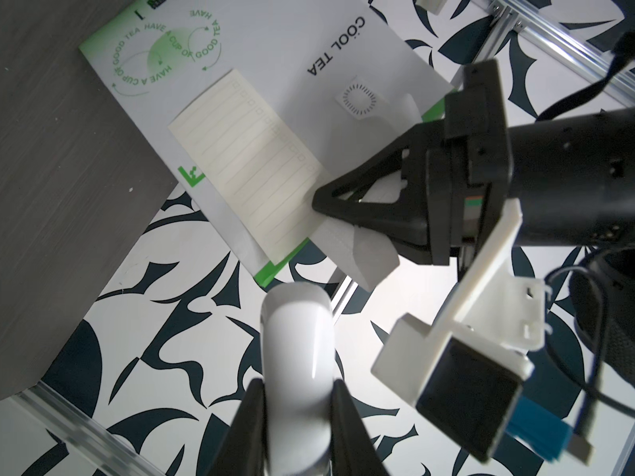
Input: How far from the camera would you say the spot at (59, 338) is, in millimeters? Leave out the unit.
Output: 476
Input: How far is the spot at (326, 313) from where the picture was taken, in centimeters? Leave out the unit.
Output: 9
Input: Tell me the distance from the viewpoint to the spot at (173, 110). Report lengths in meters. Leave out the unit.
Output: 0.21
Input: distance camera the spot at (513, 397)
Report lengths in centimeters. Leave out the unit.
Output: 9
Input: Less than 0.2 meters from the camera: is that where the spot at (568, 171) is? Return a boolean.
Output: True
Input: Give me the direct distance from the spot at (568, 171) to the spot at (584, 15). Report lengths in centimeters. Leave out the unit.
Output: 74
